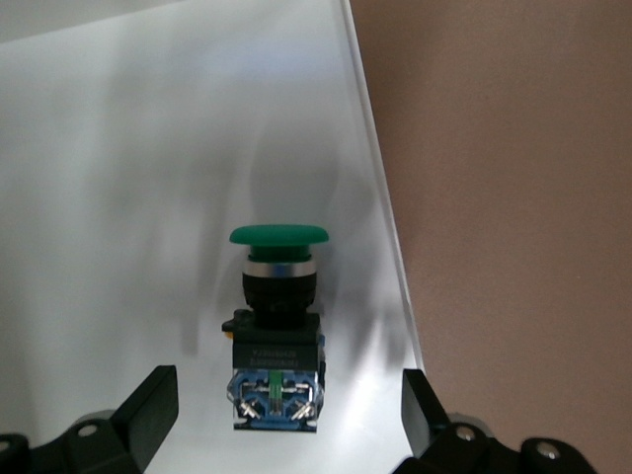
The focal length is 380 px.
Which of the green-capped button seen at 277,326 and the spot at 7,292 is at the greater distance from the camera?
the spot at 7,292

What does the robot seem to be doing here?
It seems to be lining up its open gripper to pick up the item between its fingers.

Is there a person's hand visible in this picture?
No, there is no hand in view.

How far away from the viewer does the spot at 127,39 sit? Measure in inches.
approximately 7.0 in

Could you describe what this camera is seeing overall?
An object with a dark body and a translucent blue section lies on a shiny white surface, between two black gripper fingers that reach in from the bottom corners. A plain brown surface fills the right side of the view.

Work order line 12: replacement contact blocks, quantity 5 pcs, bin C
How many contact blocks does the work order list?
5 pcs

